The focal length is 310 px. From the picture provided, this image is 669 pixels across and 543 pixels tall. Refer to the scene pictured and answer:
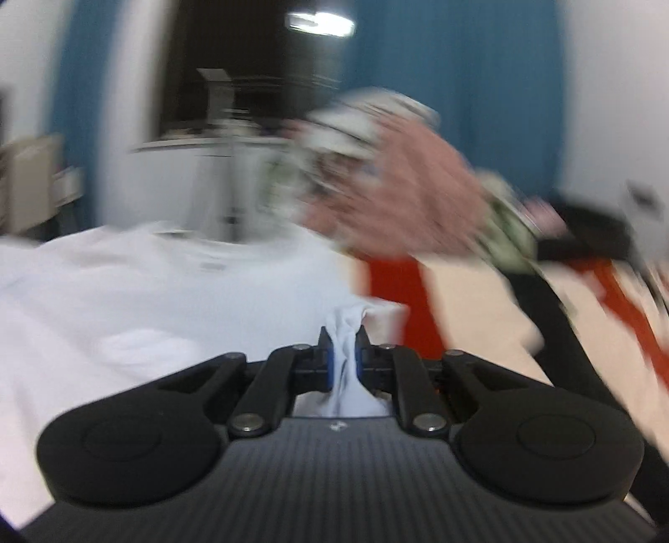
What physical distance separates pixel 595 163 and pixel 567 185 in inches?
11.28

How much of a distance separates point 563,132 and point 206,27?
218.3 cm

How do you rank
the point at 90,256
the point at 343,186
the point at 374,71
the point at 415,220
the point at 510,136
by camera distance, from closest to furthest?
the point at 90,256, the point at 415,220, the point at 343,186, the point at 374,71, the point at 510,136

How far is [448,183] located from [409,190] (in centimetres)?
15.2

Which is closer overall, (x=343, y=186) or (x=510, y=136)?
(x=343, y=186)

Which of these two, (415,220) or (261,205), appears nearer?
(415,220)

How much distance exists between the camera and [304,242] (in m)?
0.377

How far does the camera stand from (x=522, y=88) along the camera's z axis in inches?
52.32

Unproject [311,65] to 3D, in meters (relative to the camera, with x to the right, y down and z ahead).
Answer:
(-0.154, -1.030, 1.423)

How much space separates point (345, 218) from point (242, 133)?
0.540 metres

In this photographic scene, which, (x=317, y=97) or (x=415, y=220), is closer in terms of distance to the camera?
(x=415, y=220)

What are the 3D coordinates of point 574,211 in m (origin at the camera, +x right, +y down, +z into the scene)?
(1.274, -0.258, 1.322)

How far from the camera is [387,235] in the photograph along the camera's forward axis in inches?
34.15

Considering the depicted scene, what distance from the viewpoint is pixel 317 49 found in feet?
4.558

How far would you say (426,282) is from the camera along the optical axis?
1.222 feet

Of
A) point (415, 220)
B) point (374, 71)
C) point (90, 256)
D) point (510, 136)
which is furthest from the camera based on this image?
point (510, 136)

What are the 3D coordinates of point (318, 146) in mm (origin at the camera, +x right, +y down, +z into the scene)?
(-72, -368, 975)

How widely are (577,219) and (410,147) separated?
44.23 inches

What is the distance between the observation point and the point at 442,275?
1.283 feet

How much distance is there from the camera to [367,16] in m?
1.157

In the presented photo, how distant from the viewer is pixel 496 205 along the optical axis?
3.509ft

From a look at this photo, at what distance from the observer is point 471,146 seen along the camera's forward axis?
4.719ft

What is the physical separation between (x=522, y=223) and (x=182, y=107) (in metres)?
1.761
